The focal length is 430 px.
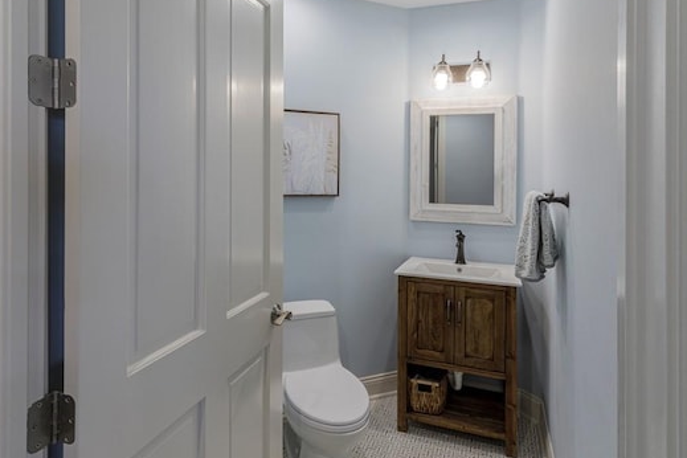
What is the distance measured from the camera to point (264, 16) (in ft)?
4.36

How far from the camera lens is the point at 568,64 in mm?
1493

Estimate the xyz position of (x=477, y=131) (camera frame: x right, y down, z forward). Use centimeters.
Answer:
(83, -61, 268)

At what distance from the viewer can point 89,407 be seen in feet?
2.40

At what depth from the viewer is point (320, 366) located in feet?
7.48

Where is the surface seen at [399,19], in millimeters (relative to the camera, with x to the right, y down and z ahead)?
(360, -1357, 2759)

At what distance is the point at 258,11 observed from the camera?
1290mm

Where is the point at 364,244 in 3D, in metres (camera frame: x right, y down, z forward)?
(0.14, 0.10, 2.76)

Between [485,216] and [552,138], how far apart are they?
2.58 ft

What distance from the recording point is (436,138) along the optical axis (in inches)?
109

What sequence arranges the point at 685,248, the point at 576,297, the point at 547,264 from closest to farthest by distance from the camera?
1. the point at 685,248
2. the point at 576,297
3. the point at 547,264

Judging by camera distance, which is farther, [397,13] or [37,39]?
[397,13]

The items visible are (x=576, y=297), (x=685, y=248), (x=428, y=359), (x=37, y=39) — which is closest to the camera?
(x=685, y=248)

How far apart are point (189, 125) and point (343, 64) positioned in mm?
1870

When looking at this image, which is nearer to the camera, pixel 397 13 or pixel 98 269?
pixel 98 269

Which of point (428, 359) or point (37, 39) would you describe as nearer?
point (37, 39)

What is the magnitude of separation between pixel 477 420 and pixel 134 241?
2168 mm

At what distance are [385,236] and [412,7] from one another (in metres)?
1.48

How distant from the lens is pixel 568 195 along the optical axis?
149 centimetres

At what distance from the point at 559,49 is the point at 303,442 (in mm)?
2006

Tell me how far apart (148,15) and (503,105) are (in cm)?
224

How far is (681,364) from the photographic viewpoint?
0.40 m

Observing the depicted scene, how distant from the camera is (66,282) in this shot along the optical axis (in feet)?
2.31
